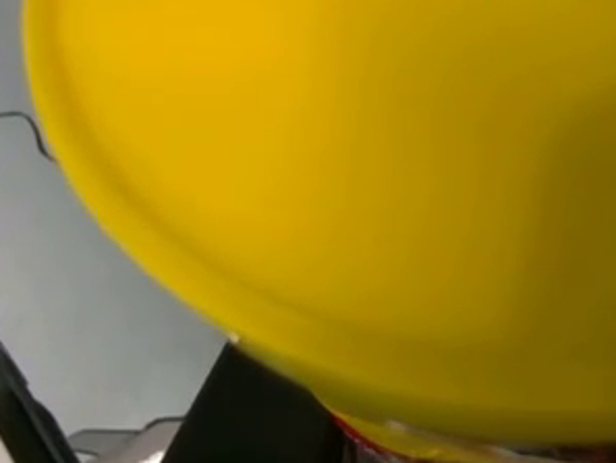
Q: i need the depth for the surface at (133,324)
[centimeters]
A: 137.6
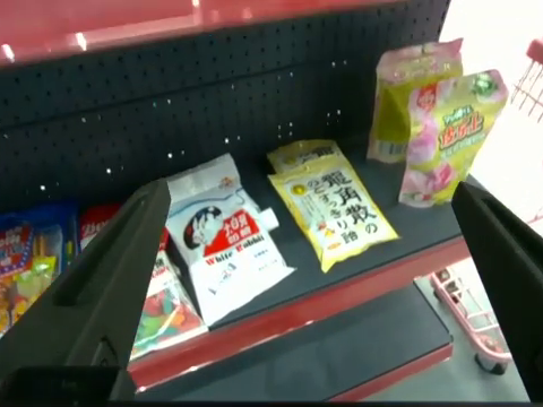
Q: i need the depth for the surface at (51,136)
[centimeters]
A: 52.3
